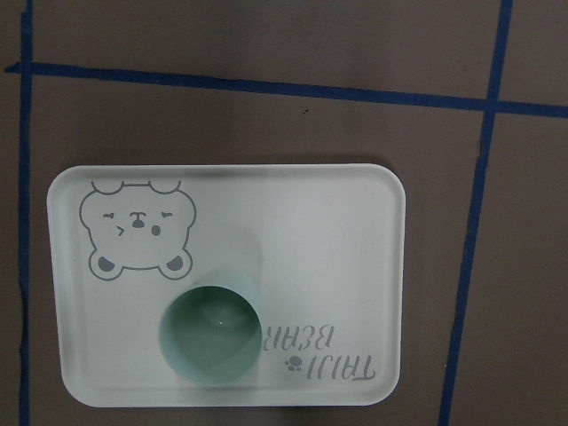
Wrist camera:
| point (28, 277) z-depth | 37 centimeters |
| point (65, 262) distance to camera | 36 centimeters |
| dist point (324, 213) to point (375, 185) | 5 centimeters |
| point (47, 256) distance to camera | 37 centimeters |
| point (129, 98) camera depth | 35 centimeters |
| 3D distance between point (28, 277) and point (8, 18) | 22 centimeters |
